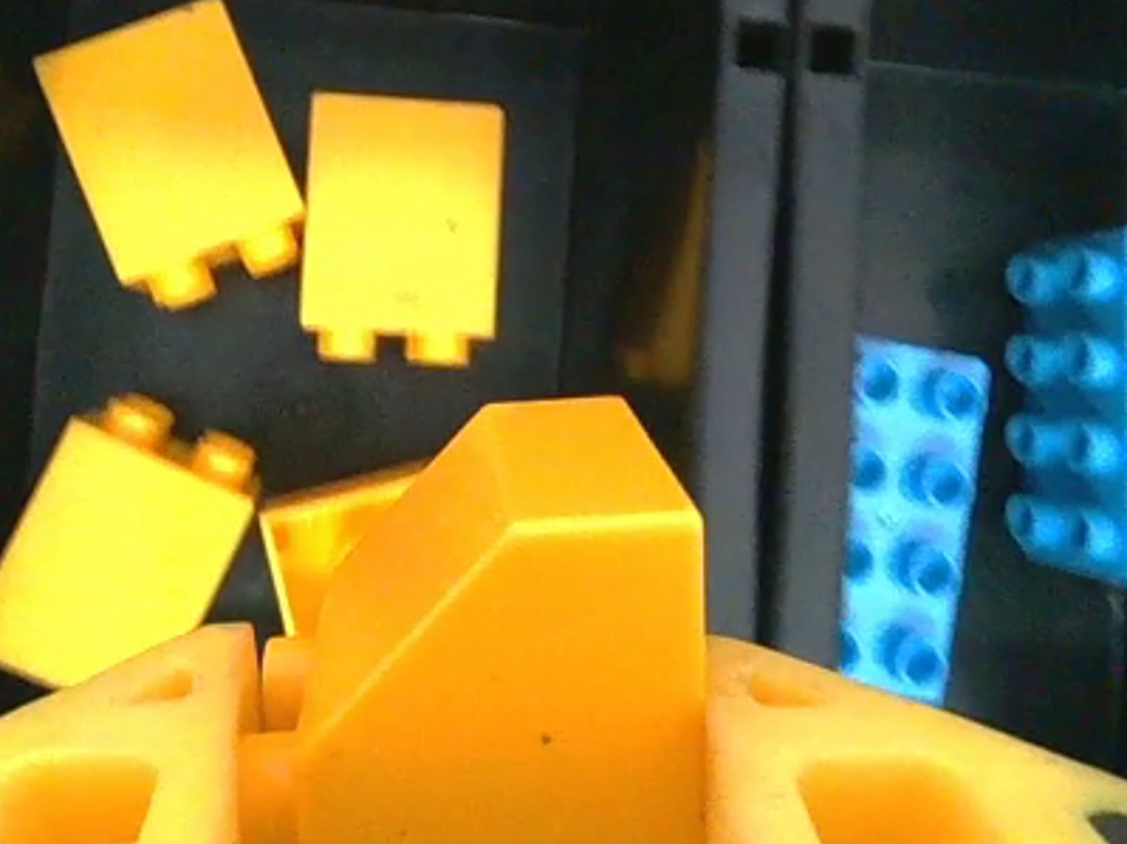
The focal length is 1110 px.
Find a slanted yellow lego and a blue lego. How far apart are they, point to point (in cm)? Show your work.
Slanted yellow lego: pixel (156, 103), depth ~ 17.8 cm
Blue lego: pixel (1117, 436), depth ~ 19.7 cm
Difference across the image ~ 17.5 cm
Depth difference = 19.7 - 17.8 = 1.9 cm
Straight-line distance = sqrt(difference across the image**2 + depth difference**2) = sqrt(17.5**2 + 1.9**2) = 17.6 cm
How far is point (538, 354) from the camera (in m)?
0.213
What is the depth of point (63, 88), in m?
0.176
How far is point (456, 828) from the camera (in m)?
0.078
